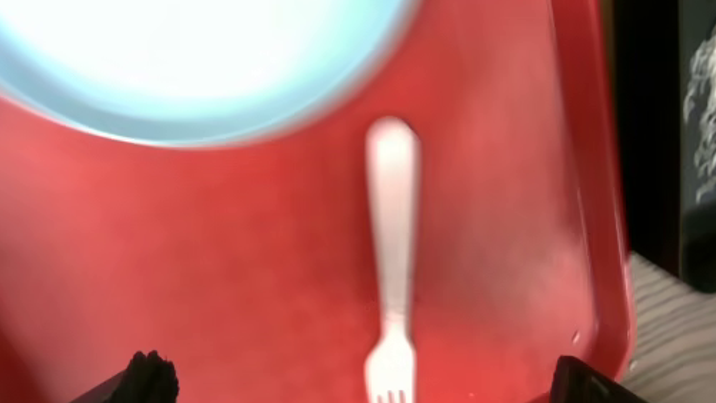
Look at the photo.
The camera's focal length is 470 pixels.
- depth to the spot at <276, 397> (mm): 224
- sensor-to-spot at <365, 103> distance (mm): 206
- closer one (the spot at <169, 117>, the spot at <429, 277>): spot at <169, 117>
